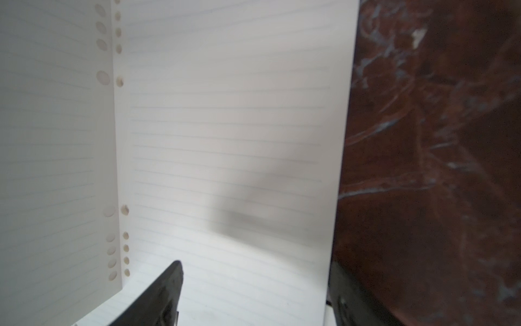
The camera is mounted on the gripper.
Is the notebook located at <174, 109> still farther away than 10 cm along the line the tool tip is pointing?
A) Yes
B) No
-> B
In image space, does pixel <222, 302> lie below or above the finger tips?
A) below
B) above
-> A
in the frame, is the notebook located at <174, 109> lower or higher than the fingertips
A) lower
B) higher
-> B
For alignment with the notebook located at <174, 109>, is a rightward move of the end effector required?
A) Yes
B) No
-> B
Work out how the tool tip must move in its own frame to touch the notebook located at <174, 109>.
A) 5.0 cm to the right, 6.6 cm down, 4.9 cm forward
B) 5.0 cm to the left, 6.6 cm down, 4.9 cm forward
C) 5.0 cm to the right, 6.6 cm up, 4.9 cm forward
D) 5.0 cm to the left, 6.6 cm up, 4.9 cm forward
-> D
